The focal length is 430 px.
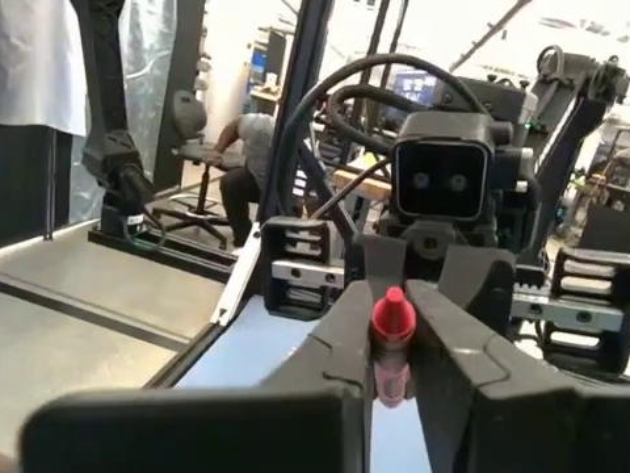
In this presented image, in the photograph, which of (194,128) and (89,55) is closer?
(89,55)

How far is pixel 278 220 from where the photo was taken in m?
0.238

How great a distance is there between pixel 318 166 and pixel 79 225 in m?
2.511

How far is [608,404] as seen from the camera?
3.4 centimetres

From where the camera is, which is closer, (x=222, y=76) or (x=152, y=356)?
(x=152, y=356)

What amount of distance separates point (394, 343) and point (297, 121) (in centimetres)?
48.4

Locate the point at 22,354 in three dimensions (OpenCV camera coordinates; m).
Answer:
(-1.029, 0.415, 1.569)

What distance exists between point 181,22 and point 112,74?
2.644 m

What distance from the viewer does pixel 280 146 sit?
1.908 ft

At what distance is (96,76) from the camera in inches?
26.39

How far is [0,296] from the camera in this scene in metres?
1.861

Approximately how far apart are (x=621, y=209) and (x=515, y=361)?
6.020 m

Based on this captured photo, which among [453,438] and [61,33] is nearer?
[453,438]

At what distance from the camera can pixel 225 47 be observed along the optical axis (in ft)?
11.077

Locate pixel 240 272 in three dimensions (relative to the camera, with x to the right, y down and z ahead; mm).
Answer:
(-98, 48, 579)

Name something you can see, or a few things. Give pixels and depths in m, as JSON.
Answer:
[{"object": "red crayon", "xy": [391, 344], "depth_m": 0.090}]

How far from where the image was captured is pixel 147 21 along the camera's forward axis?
2.685 m

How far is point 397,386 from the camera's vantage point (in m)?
0.101
